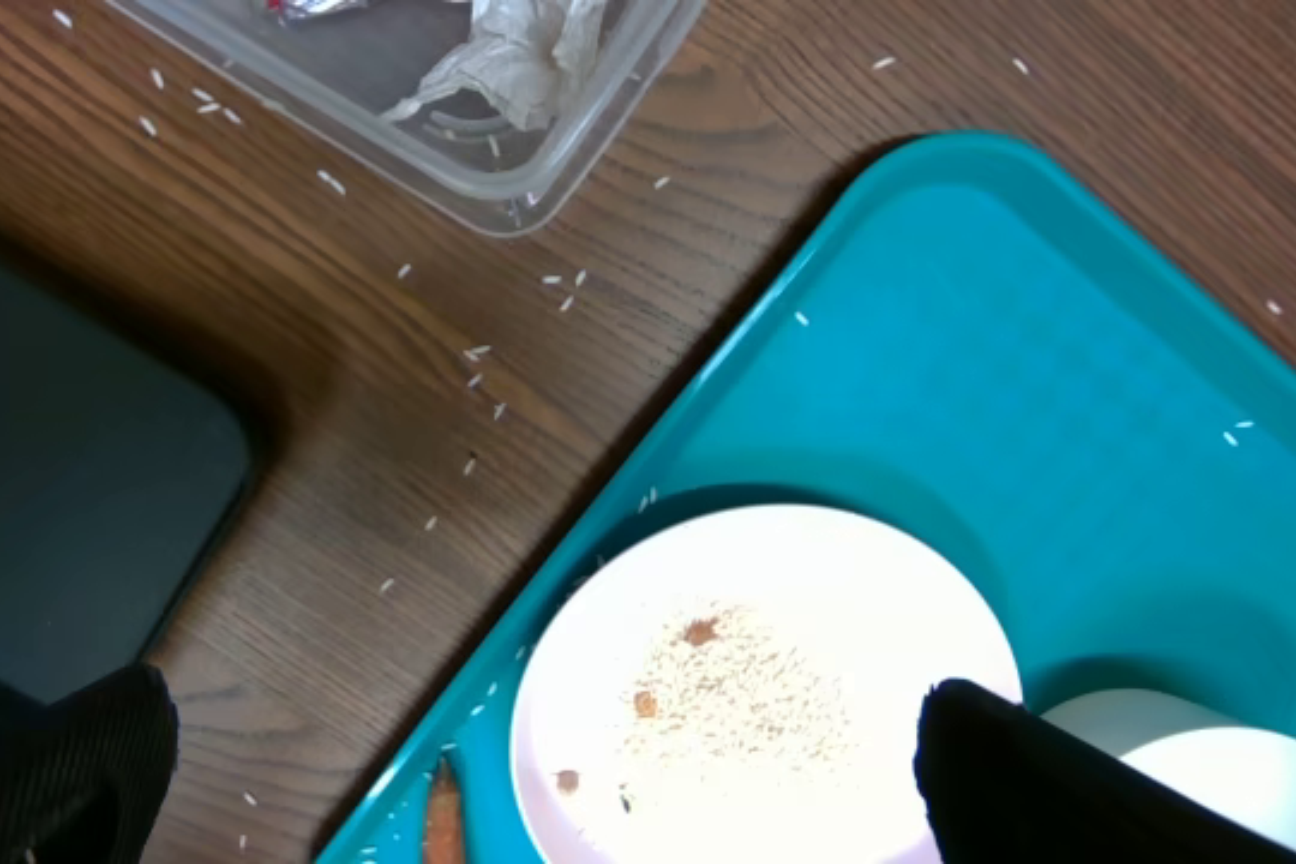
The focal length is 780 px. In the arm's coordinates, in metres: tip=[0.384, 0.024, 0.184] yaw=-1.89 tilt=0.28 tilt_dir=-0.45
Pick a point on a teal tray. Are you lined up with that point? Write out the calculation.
Teal tray: at (1004, 397)
Spot straight below the gripper: (528, 432)
Gap right in the image ≈ 0.171 m
Gap up in the image ≈ 0.014 m
Image right, in the arm's axes = (cos(yaw), sin(yaw)) = (cos(-1.89), sin(-1.89)) = (-0.314, -0.949)
Image up, in the arm's axes = (-sin(yaw), cos(yaw)) = (0.949, -0.314)
Move = gap right · image right + gap up · image up = 0.171 · (-0.314, -0.949) + 0.014 · (0.949, -0.314) = (-0.040, -0.167) m
New position = tip + move = (0.384, 0.024) + (-0.040, -0.167) = (0.344, -0.143) m
Distance to move = √((-0.040)² + (-0.167)²) = 0.172 m
Lined up (within 0.02 m)? 0.172 ≥ 0.02, so no
